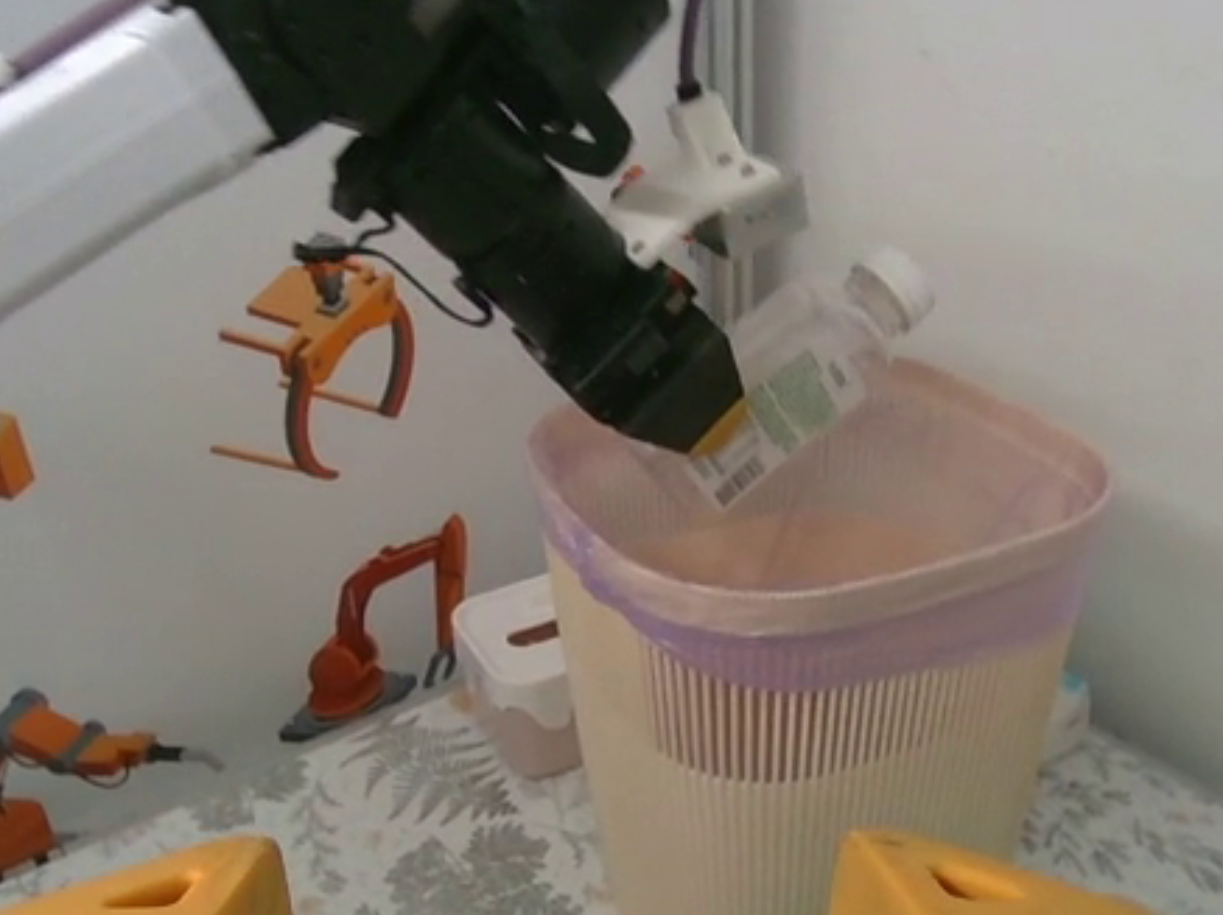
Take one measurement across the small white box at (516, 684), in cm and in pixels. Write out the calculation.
Real size ≈ 14.3 cm
Edge pixels: (498, 591), (535, 777)
Size in the image = sqrt((535 - 498)^2 + (777 - 591)^2) = 190 px
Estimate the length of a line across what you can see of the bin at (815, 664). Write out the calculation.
Real size ≈ 23.6 cm
Edge pixels: (580, 735), (1062, 668)
Size in the image = sqrt((1062 - 580)^2 + (735 - 668)^2) = 487 px
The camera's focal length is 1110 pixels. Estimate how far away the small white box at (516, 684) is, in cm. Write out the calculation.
Distance = focal length * real size / size in the image = 1110 * 14.3 / 190 = 83.5 cm
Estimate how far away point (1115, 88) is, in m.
0.687
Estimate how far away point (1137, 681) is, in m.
0.795
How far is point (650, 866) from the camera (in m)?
0.559
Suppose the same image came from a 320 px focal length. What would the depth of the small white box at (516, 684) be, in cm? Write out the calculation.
Distance = focal length * real size / size in the image = 320 * 14.3 / 190 = 24.1 cm
